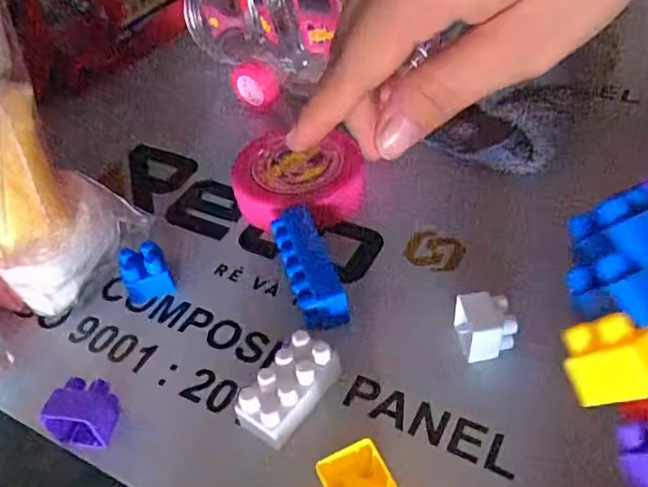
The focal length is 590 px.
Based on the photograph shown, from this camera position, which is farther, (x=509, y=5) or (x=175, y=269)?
(x=175, y=269)

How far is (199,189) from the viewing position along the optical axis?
32.5cm

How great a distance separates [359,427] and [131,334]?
10.8 cm

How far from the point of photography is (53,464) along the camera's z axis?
0.22m

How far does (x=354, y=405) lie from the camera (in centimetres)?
22.4

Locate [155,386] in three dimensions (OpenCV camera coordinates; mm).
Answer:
(-67, 57, 239)

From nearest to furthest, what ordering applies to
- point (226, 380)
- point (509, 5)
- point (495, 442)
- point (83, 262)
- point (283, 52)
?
point (509, 5) < point (495, 442) < point (226, 380) < point (83, 262) < point (283, 52)

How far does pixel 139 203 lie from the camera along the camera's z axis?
32.1 centimetres

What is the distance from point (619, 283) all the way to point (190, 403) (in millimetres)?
162

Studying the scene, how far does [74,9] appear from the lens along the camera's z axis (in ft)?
1.29

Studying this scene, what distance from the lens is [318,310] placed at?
0.24 metres

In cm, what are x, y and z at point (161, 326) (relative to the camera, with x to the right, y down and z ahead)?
(-7.0, 3.6, 26.0)

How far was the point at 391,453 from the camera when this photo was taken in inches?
8.25

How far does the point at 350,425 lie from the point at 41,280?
5.60 inches

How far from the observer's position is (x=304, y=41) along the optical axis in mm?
323

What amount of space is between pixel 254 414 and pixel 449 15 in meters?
0.14

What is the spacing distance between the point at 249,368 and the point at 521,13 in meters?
0.16

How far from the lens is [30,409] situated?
23.7 cm

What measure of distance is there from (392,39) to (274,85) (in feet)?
0.64

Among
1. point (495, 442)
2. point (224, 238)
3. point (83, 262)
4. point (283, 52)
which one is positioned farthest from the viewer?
point (283, 52)

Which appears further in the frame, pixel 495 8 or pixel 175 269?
pixel 175 269

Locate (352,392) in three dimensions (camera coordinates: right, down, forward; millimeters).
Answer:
(11, 57, 227)
